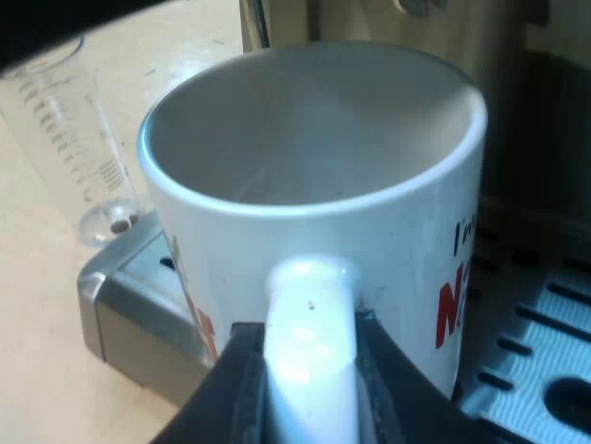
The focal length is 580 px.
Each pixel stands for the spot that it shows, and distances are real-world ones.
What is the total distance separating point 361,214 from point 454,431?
5.2 cm

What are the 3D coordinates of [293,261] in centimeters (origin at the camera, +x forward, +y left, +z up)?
(11.8, 0.0, -0.8)

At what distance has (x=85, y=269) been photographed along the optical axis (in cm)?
25.2

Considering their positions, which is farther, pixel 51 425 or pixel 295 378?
pixel 51 425

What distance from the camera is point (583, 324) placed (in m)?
0.20

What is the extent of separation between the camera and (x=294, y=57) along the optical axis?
0.550ft

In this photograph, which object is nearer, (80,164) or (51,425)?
(51,425)

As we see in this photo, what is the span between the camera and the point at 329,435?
0.09m

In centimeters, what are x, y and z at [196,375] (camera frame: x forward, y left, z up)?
(22.3, 3.8, -5.9)

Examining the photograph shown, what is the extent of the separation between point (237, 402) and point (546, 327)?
156 mm

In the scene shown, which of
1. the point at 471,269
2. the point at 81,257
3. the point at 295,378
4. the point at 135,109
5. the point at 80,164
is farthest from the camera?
the point at 135,109

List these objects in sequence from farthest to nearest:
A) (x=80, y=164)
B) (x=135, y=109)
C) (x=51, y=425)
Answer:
(x=135, y=109) → (x=80, y=164) → (x=51, y=425)

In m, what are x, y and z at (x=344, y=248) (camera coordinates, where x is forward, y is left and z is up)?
(0.118, -0.010, -0.005)

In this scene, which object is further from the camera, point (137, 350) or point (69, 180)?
point (69, 180)

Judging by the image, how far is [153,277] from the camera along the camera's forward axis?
0.24 metres

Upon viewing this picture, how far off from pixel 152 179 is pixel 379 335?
0.07 meters

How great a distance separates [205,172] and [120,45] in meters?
0.42

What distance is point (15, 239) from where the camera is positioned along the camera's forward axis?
0.35m

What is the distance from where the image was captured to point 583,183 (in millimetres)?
219

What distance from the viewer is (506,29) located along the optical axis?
0.651ft

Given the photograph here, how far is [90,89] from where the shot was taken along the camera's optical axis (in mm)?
288

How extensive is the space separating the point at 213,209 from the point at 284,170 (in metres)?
0.07

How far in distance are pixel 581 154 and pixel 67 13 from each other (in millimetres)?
178
